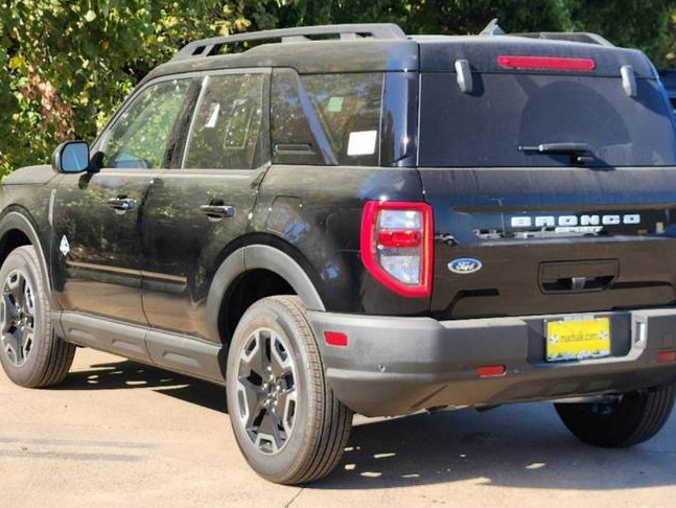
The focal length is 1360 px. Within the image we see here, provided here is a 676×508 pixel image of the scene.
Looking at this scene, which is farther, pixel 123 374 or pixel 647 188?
pixel 123 374

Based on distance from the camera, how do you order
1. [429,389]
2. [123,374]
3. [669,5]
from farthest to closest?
[669,5] > [123,374] > [429,389]

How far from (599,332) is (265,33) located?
7.56 ft

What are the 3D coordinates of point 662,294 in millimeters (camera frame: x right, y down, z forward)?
(1442, 179, 6029)

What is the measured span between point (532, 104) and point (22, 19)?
6197 mm

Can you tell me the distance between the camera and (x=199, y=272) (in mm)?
6397

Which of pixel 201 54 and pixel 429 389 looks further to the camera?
pixel 201 54

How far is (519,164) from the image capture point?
5752 mm

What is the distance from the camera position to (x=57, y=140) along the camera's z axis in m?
12.7

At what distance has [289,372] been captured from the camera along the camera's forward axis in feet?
19.3

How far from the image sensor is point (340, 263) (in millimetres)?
5501

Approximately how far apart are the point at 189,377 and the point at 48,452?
7.27ft

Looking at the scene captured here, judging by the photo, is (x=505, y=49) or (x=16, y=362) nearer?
(x=505, y=49)

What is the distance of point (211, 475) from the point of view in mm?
6148

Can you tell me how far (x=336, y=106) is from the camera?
5878 mm

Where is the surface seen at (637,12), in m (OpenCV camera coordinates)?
(6.53, -5.27, 29.49)

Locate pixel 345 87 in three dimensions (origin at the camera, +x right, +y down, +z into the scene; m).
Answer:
(0.03, -0.72, 5.84)

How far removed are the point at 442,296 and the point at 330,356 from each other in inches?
20.9

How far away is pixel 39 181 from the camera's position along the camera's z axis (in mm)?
7971

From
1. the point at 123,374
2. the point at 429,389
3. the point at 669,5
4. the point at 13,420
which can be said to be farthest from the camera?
the point at 669,5

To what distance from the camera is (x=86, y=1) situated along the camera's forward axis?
1058 cm

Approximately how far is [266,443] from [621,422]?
1.81 metres

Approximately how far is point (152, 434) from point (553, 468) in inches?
80.7
